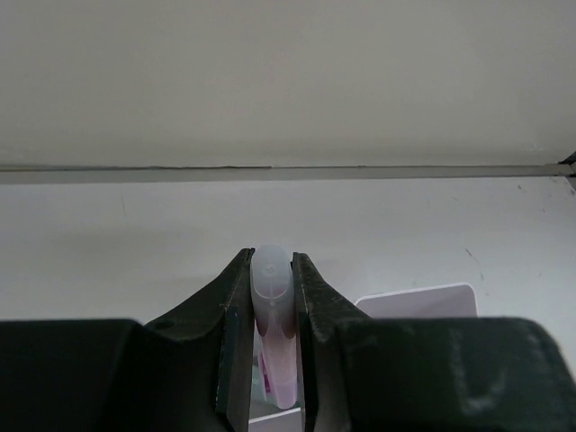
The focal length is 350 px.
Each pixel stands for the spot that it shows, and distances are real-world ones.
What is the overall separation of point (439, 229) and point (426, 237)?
0.03m

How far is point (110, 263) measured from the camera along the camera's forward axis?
327mm

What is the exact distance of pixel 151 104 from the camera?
335 mm

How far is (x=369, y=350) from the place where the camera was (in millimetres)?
32

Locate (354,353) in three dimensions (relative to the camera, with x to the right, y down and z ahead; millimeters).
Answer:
(6, 12, 31)

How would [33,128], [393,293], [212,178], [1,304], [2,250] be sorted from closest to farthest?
[393,293], [1,304], [2,250], [33,128], [212,178]

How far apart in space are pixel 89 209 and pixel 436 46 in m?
0.38

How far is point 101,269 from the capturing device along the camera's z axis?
1.056 ft

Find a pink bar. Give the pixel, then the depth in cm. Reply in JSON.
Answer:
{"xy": [273, 297], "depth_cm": 10.1}

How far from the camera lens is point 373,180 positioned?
0.46 m

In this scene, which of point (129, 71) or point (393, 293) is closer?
point (393, 293)

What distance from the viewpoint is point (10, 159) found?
357mm

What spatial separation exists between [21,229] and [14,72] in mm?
137

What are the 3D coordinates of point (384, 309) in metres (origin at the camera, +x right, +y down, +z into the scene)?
(0.064, 0.060, 0.238)

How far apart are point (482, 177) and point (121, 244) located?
491 millimetres

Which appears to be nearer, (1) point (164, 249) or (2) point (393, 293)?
(2) point (393, 293)

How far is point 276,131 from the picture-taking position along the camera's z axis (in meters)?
0.40

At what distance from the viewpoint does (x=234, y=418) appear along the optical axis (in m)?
0.07
